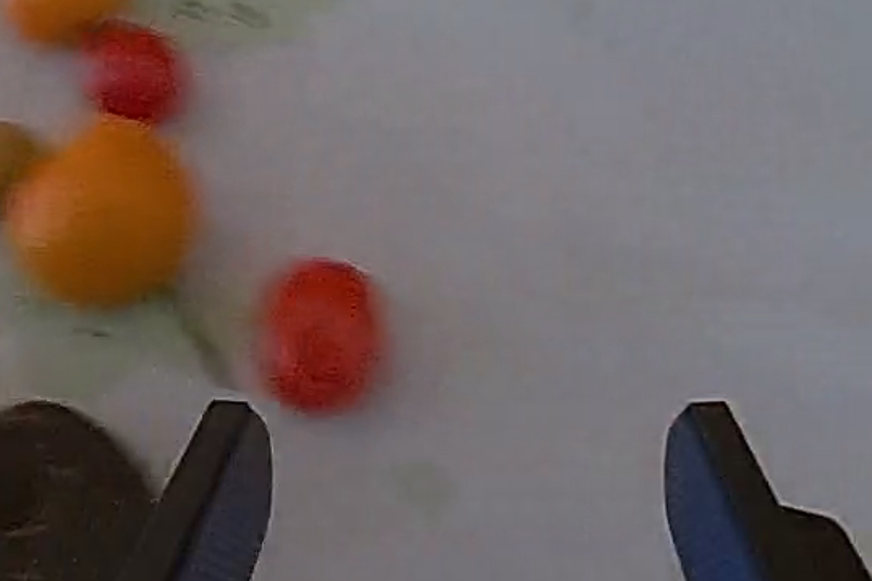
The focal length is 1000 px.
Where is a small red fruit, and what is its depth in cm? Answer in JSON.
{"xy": [321, 340], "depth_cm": 18.2}
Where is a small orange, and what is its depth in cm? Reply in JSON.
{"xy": [96, 224], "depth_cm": 18.5}
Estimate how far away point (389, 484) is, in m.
0.185
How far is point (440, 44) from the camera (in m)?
0.249
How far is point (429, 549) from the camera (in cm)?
17.7
